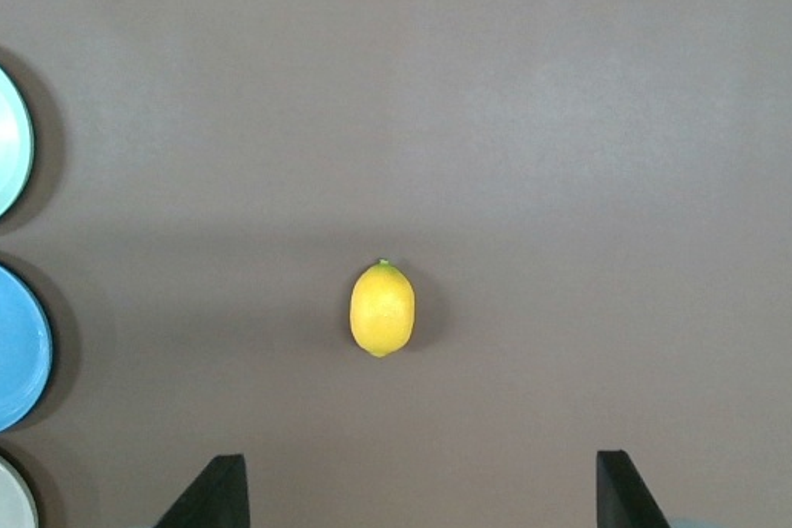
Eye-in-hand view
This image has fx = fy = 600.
Looking at the lemon, how wide is it?
Options: 58 millimeters | 26 millimeters
58 millimeters
please estimate depth for the mint green plate
Options: 332 millimeters | 572 millimeters
572 millimeters
From where this photo was taken, how far away is the lemon?
Options: 1444 millimeters | 332 millimeters | 884 millimeters | 542 millimeters
542 millimeters
